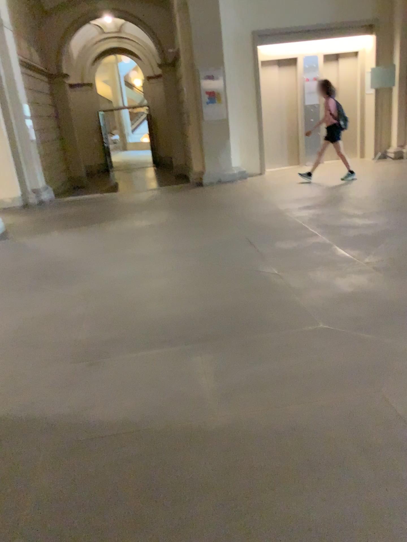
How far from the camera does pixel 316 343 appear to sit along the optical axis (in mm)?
2662

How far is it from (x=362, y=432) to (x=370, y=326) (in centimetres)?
100

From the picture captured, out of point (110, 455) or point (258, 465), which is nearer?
point (258, 465)

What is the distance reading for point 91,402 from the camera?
7.64 ft

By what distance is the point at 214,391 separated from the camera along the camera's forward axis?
2.32 meters

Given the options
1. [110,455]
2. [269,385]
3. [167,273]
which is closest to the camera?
[110,455]

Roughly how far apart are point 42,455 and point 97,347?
958mm

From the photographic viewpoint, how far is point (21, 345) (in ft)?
9.95

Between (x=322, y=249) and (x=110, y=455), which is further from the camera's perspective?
(x=322, y=249)

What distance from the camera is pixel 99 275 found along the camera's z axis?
425cm

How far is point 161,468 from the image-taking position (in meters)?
1.85

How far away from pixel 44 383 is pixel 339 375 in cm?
162

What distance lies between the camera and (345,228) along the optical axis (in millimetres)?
4852

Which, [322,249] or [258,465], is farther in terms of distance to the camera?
[322,249]

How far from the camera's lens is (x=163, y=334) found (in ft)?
9.83

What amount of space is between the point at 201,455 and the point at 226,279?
2.05 metres

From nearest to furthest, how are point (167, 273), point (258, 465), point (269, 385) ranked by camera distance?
point (258, 465)
point (269, 385)
point (167, 273)

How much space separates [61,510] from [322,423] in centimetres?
113

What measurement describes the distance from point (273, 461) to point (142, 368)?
1.03 m

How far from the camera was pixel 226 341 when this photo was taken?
111 inches

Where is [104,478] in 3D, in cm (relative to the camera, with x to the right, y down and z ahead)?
(-40, 87, 183)

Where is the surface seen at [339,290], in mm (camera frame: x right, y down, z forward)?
(1018, 187, 3350)

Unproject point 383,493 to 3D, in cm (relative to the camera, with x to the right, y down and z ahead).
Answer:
(65, 82, 162)
